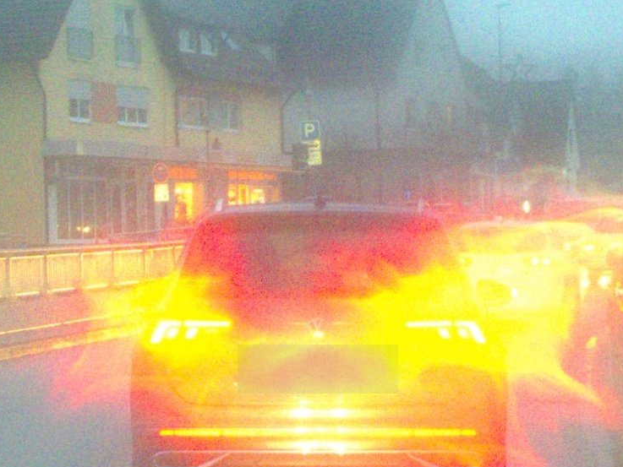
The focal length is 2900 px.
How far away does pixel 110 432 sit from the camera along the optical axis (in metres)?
12.9

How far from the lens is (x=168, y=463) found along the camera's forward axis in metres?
12.9

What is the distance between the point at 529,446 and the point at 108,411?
6.20 ft

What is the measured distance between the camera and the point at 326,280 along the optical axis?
1298cm

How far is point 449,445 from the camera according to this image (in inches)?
508

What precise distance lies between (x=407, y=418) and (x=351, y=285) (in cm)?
64

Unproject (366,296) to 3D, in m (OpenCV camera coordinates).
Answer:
(0.24, 0.28, 12.97)

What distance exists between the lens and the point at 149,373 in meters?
13.0

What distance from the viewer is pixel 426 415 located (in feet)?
42.4

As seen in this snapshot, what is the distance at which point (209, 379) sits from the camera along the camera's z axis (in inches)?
509

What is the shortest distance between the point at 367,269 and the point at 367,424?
69 cm

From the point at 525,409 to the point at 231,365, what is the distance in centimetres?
133

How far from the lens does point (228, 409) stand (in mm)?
12927

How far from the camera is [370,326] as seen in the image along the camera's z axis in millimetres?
12959

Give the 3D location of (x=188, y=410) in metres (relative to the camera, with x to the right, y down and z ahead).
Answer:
(-0.55, 0.79, 12.98)

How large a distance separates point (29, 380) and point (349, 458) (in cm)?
147

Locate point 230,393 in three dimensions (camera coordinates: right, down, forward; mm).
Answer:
(-363, 715, 12954)
